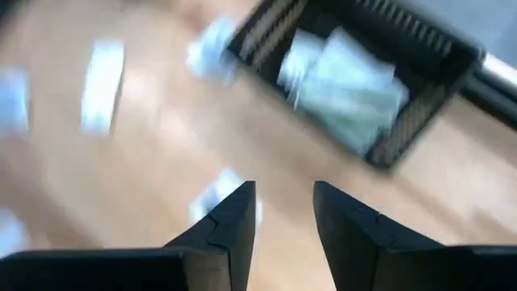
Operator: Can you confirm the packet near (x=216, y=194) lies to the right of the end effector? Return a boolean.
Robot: False
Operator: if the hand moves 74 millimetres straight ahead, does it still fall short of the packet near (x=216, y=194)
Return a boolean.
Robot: True
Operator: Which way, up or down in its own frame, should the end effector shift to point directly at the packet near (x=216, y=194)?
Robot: Down
